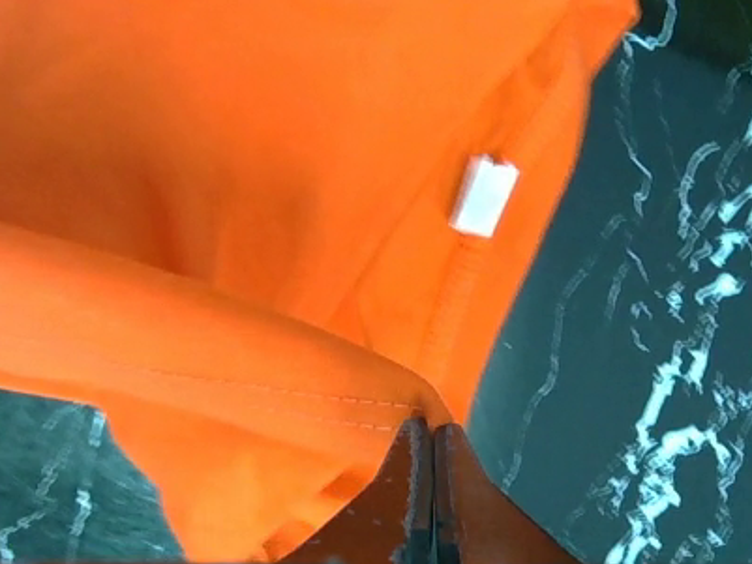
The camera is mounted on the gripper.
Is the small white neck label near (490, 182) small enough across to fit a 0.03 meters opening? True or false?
true
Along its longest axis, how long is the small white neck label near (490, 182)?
0.028 meters end to end.
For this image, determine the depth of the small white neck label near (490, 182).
The small white neck label near (490, 182) sits about 0.262 meters away.
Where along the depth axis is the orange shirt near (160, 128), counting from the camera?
I'd estimate 0.231 meters.
